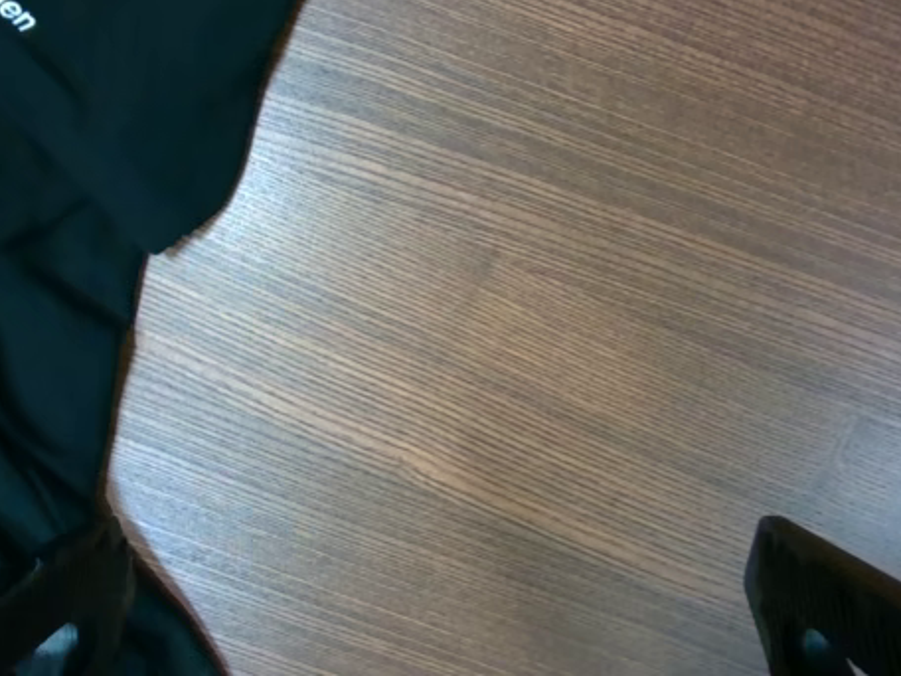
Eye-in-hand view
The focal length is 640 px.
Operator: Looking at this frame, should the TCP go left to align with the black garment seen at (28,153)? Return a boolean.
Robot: true
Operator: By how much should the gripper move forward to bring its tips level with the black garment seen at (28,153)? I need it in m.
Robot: Still 0.181m.
